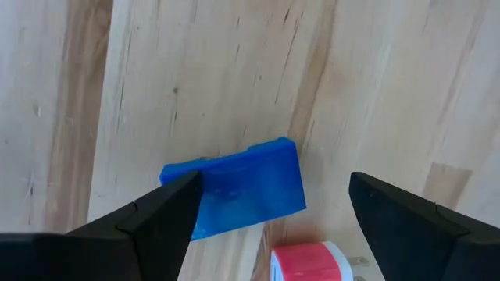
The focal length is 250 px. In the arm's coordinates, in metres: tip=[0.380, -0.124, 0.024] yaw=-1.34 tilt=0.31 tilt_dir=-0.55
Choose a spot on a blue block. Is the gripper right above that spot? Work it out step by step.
Blue block: at (233, 187)
Going straight down, the gripper lands at: (275, 186)
Error right in the image: about -0.017 m
Error up in the image: about 0.000 m
Image right, in the arm's axes = (cos(yaw), sin(yaw)) = (cos(-1.34), sin(-1.34)) = (0.229, -0.973)
Image up, in the arm's axes = (-sin(yaw), cos(yaw)) = (0.973, 0.229)
Move = error right * image right + error up * image up = -0.017 * (0.229, -0.973) + 0.000 * (0.973, 0.229) = (-0.004, 0.017) m
New position = tip + move = (0.380, -0.124) + (-0.004, 0.017) = (0.376, -0.107) m
Length of the move = sqrt((-0.004)^2 + 0.017^2) = 0.017 m
Lined up (within 0.02 m)? 0.017 < 0.02, so yes
